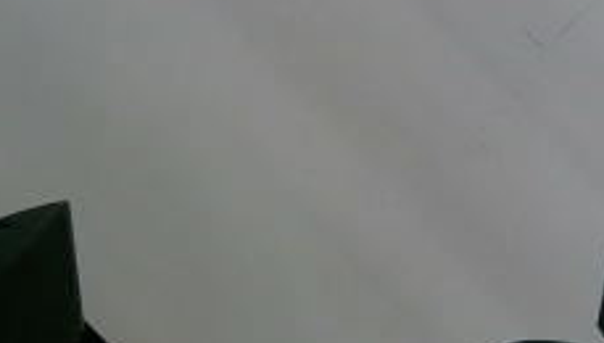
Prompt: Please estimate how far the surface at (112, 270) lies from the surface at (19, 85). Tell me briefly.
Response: The distance is about 5 inches.

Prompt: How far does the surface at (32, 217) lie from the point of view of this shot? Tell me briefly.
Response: Approximately 3 inches.

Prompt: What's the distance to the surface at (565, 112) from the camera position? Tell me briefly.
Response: Estimated at 12 inches.

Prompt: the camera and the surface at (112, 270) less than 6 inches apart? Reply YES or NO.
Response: NO

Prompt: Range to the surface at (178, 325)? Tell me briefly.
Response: The surface at (178, 325) sits about 12 inches away.

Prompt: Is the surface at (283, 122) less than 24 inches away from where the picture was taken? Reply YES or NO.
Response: YES

